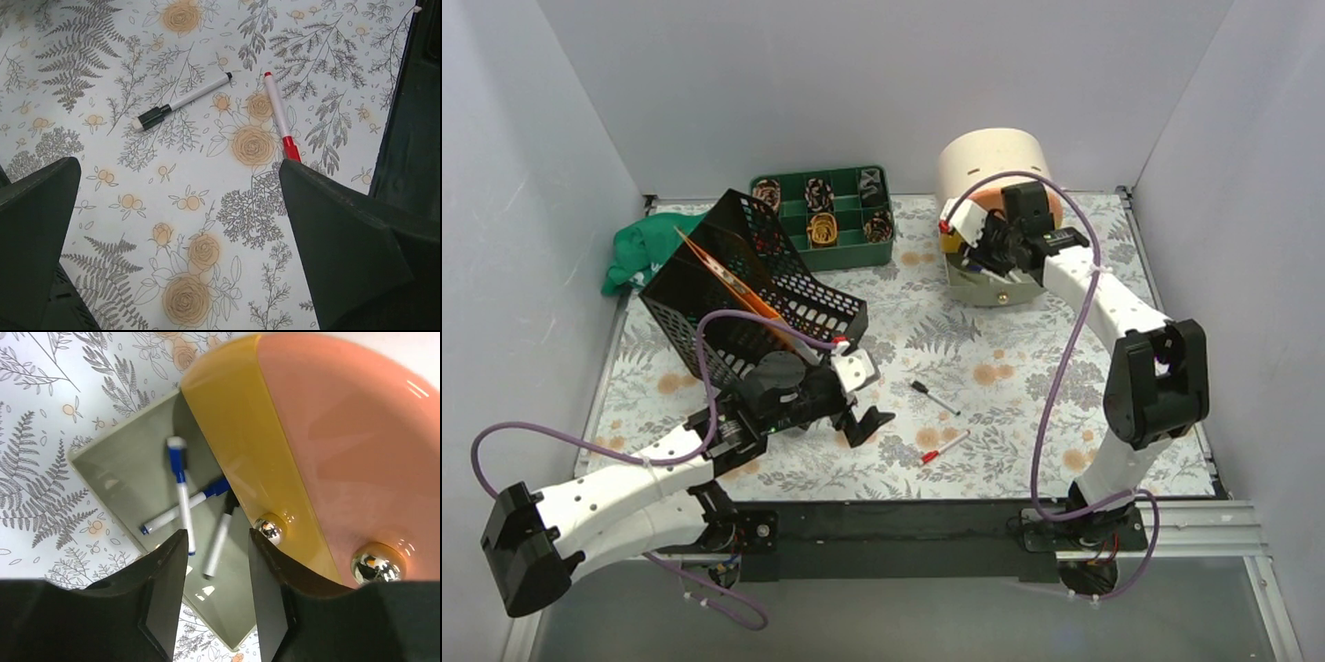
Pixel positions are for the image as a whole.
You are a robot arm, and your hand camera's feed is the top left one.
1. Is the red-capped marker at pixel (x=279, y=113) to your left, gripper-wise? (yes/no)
No.
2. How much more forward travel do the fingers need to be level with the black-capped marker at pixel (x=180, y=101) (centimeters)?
15.7 centimeters.
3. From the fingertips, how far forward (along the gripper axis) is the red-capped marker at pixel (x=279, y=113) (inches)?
5.4 inches.
